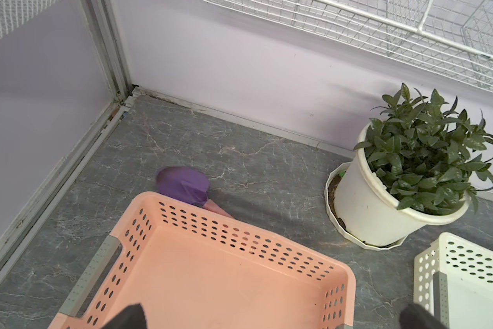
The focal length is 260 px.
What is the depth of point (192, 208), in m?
0.342
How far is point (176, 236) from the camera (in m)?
0.398
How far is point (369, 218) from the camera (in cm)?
39.3
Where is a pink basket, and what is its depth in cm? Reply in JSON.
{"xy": [234, 233], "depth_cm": 36.3}
